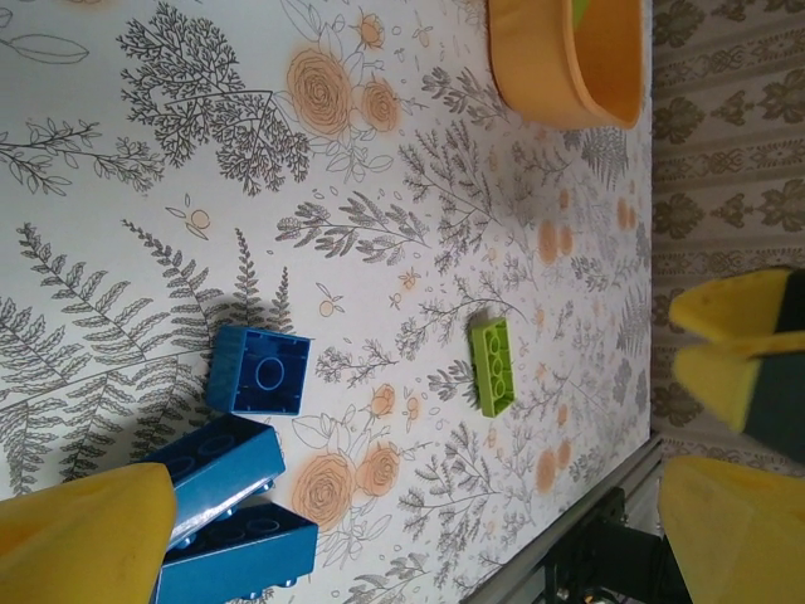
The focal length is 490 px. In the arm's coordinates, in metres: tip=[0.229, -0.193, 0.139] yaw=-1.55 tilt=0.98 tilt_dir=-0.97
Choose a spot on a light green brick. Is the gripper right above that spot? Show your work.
Light green brick: pixel (492, 365)
Where the gripper would land: (140, 408)
Error right in the image ≈ 0.224 m
Error up in the image ≈ -0.005 m, after correcting for the viewing angle (in raw pixels, the point is above the landing spot)
Image right, in the arm's axes = (cos(yaw), sin(yaw)) = (cos(-1.55), sin(-1.55)) = (0.021, -1.000)
Image up, in the arm's axes = (-sin(yaw), cos(yaw)) = (1.000, 0.021)
Move = error right × image right + error up × image up = 0.224 × (0.021, -1.000) + (-0.005) × (1.000, 0.021) = (0.000, -0.224) m
Goal = tip + move = (0.229, -0.193) + (0.000, -0.224) = (0.229, -0.417) m
Distance to move = √(0.000² + (-0.224)²) = 0.224 m
Lined up (within 0.02 m)? 0.224 ≥ 0.02, so no
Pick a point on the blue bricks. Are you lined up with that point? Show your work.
Blue bricks: pixel (233, 461)
Where the gripper would land: (140, 408)
Error right in the image ≈ 0.019 m
Error up in the image ≈ -0.017 m
Image right, in the arm's axes = (cos(yaw), sin(yaw)) = (cos(-1.55), sin(-1.55)) = (0.021, -1.000)
Image up, in the arm's axes = (-sin(yaw), cos(yaw)) = (1.000, 0.021)
Move = error right × image right + error up × image up = 0.019 × (0.021, -1.000) + (-0.017) × (1.000, 0.021) = (-0.017, -0.019) m
Goal = tip + move = (0.229, -0.193) + (-0.017, -0.019) = (0.212, -0.212) m
Distance to move = √((-0.017)² + (-0.019)²) = 0.025 m
Lined up (within 0.02 m)? 0.025 ≥ 0.02, so no
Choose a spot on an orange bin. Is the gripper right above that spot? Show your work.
Orange bin: pixel (566, 76)
Where the gripper would land: (140, 408)
Error right in the image ≈ 0.234 m
Error up in the image ≈ 0.183 m
Image right, in the arm's axes = (cos(yaw), sin(yaw)) = (cos(-1.55), sin(-1.55)) = (0.021, -1.000)
Image up, in the arm's axes = (-sin(yaw), cos(yaw)) = (1.000, 0.021)
Move = error right × image right + error up × image up = 0.234 × (0.021, -1.000) + 0.183 × (1.000, 0.021) = (0.188, -0.230) m
Goal = tip + move = (0.229, -0.193) + (0.188, -0.230) = (0.417, -0.423) m
Distance to move = √(0.188² + (-0.230)²) = 0.297 m
Lined up (within 0.02 m)? 0.297 ≥ 0.02, so no
